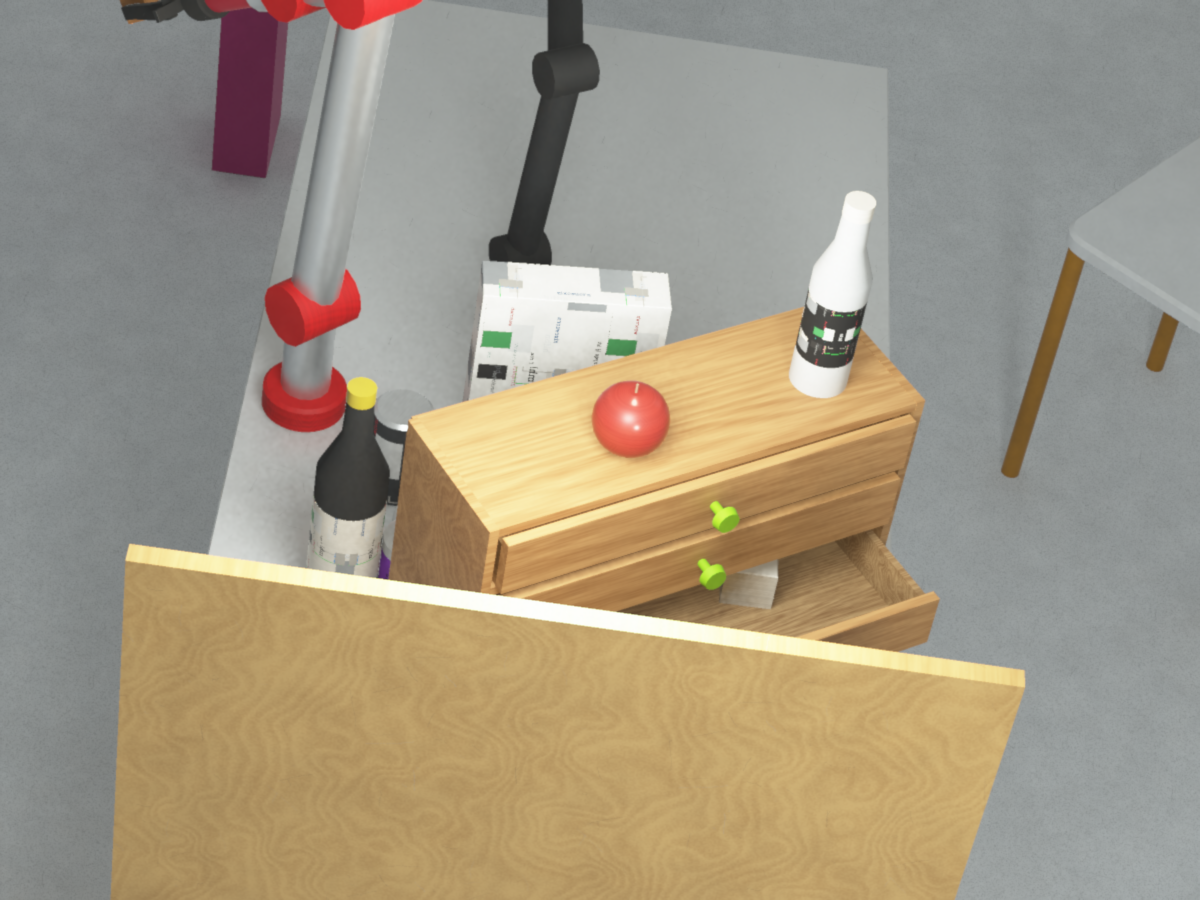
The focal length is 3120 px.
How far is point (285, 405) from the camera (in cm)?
347.8
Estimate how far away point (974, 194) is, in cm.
514.4
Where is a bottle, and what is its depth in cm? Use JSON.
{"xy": [835, 305], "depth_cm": 307.1}
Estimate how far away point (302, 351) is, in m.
3.44
